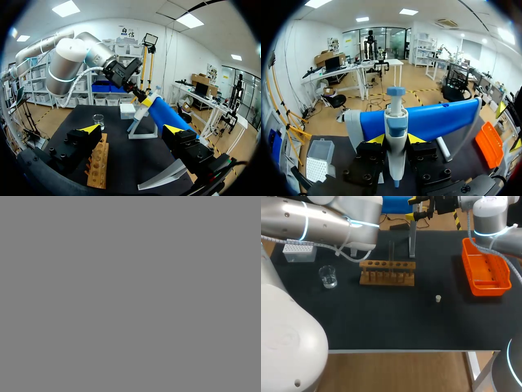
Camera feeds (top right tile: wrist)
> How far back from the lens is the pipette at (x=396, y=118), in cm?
About 9.6 cm from the camera.
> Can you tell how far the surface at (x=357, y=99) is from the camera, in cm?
Looks like 184.4 cm.
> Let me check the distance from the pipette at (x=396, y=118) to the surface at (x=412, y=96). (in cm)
Best guess: 190.5 cm.
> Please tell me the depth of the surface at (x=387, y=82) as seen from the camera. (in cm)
Somewhere near 250.3 cm.
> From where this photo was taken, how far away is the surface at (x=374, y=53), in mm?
2503 mm.
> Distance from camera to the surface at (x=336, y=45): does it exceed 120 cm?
yes
